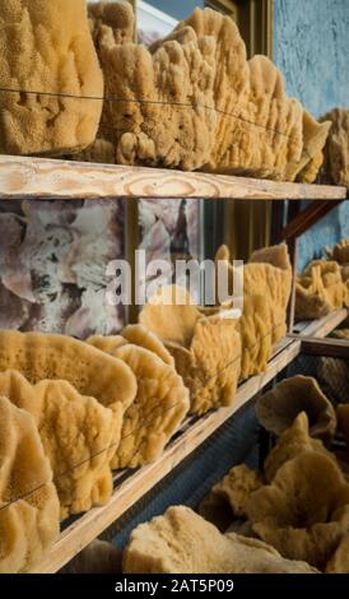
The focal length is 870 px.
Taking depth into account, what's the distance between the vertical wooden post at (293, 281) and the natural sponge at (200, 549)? About 1.07 m.
